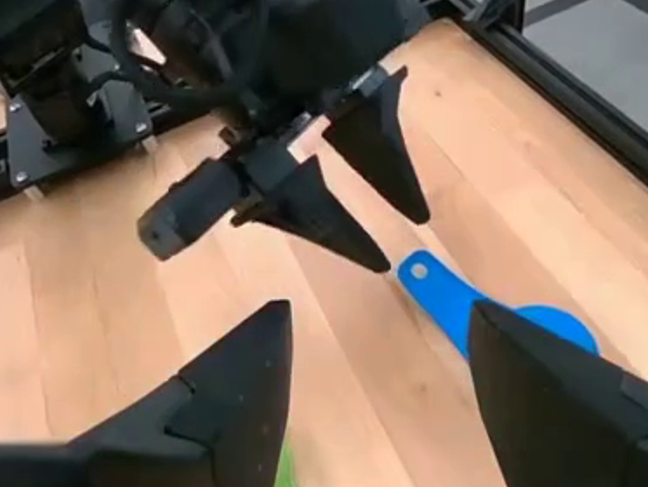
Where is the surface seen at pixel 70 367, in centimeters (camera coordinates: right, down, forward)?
(-16.8, 8.2, 37.7)

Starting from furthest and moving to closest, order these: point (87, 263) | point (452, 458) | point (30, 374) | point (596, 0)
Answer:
1. point (596, 0)
2. point (87, 263)
3. point (30, 374)
4. point (452, 458)

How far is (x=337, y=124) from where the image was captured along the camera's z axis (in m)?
0.304

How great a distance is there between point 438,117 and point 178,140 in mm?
224

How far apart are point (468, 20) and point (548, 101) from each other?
0.371 ft

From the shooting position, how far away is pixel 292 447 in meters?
0.321

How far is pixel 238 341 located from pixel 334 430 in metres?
0.255

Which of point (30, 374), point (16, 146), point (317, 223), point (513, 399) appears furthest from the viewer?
point (16, 146)

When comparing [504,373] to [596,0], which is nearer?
[504,373]

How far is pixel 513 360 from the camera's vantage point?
0.086 meters

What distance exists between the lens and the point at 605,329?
33.0cm

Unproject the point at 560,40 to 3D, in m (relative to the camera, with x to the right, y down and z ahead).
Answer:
(0.795, -0.682, 1.874)

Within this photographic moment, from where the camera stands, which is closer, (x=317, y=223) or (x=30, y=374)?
(x=317, y=223)

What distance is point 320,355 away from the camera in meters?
0.352

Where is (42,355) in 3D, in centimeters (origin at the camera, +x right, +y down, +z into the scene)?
(-19.1, 7.6, 38.6)

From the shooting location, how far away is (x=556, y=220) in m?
0.381

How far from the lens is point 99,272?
0.420 m

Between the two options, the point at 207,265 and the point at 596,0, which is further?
the point at 596,0

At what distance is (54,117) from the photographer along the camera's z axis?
45.3 centimetres

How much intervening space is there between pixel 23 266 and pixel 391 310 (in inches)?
11.24

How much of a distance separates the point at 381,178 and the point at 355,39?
93 mm

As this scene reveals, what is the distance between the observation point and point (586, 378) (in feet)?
0.240

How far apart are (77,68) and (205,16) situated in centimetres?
25.0
